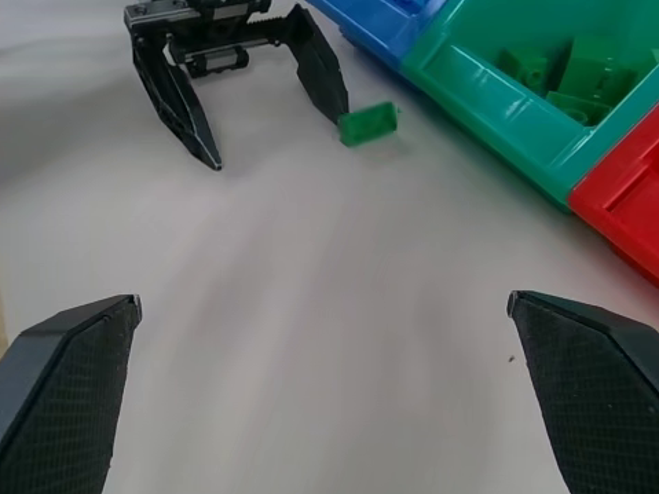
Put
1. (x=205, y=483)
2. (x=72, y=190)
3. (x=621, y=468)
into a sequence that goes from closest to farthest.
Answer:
(x=621, y=468) < (x=205, y=483) < (x=72, y=190)

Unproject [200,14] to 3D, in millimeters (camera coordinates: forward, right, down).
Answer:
(281, -67, -121)

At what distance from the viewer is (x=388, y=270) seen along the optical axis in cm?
22.6

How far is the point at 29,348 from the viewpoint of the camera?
0.069 m

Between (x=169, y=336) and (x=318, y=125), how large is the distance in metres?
0.155

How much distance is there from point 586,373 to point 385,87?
0.280 meters

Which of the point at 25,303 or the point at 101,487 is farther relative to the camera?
the point at 25,303

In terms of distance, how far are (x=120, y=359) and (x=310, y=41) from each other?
25.5 centimetres

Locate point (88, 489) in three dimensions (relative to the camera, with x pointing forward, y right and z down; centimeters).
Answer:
(7.4, -3.4, 3.4)

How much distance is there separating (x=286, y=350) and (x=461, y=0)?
189mm

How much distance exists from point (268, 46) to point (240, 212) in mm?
169

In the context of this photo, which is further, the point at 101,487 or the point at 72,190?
the point at 72,190

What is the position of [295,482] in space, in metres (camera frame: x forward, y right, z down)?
(0.161, -0.010, 0.071)

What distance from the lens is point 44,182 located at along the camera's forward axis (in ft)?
0.850

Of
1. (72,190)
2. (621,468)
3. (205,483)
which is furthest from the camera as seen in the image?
(72,190)

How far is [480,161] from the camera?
0.278 meters

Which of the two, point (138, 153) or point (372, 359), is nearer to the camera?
point (372, 359)

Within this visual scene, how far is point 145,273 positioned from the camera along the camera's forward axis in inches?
8.75

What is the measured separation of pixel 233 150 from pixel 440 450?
0.604ft

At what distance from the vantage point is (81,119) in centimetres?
29.6

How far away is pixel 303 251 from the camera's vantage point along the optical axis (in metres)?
0.234

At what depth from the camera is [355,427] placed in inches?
6.90

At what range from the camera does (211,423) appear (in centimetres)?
17.5
